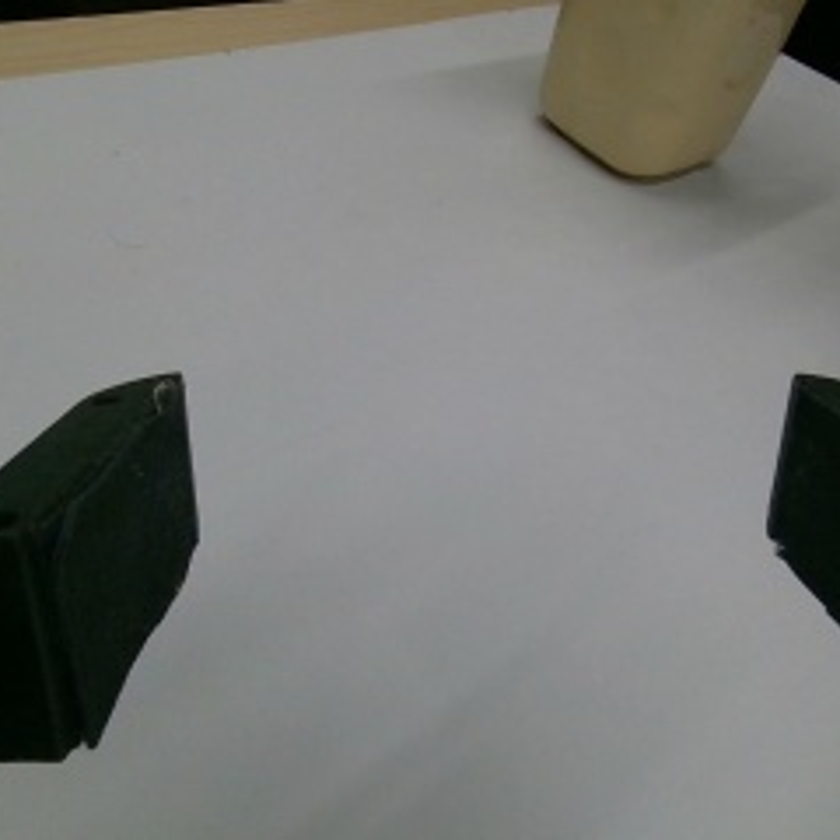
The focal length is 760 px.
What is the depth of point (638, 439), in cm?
25.1
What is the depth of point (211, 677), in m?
0.170
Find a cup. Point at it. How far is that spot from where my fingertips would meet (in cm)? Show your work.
Where the fingertips would meet: at (505, 434), depth ~ 11.2 cm
Cup: at (656, 85), depth ~ 33.1 cm
Ahead = object depth - fingertip depth = 33.1 - 11.2 = 21.9 cm
Right of the fingertips ~ 8.6 cm
Down from the fingertips ~ -14.8 cm
Total distance = sqrt(ahead**2 + right**2 + down**2) = sqrt(21.9**2 + 8.6**2 + (-14.8)**2) = 27.8 cm
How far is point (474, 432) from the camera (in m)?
0.237
